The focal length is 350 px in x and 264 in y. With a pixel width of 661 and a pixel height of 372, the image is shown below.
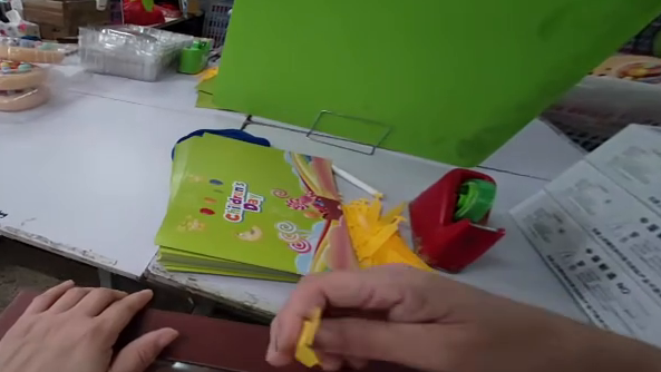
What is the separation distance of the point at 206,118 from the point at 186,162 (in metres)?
0.259

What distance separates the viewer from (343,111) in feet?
2.820

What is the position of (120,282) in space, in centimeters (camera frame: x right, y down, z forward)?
(-37.2, 25.6, 58.4)

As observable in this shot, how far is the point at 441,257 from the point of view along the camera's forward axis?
601 mm

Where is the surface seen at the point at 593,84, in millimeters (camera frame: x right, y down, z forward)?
(718, -415, 1531)

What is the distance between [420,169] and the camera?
0.851 metres

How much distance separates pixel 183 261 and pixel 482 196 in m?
0.439

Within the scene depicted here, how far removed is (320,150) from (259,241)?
37.6 centimetres

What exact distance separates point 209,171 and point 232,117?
30.8 centimetres

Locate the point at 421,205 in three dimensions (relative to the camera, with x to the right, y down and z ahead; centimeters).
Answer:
(13.1, 4.2, 70.1)

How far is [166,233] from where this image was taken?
0.447 meters

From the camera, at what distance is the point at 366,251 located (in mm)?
577

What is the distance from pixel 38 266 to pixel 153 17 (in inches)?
64.88

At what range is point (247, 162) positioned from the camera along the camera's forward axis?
670 mm

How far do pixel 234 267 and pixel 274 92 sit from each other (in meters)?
0.564

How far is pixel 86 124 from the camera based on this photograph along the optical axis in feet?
2.088

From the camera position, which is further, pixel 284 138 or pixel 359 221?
pixel 284 138

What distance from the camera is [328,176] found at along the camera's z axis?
2.383ft

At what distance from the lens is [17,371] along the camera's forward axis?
0.484ft

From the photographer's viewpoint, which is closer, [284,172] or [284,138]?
[284,172]
